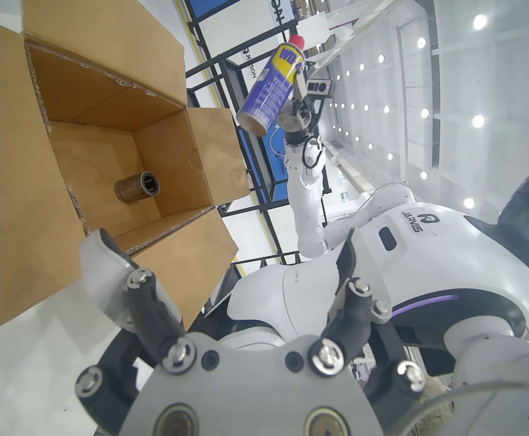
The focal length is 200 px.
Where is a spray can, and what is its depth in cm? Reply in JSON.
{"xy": [272, 88], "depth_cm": 33.6}
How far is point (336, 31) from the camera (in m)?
3.998
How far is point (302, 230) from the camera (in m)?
0.634
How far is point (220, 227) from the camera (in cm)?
45.6
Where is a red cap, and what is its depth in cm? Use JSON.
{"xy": [296, 40], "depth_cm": 34.5}
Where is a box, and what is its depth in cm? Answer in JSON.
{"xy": [94, 97], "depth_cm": 27.8}
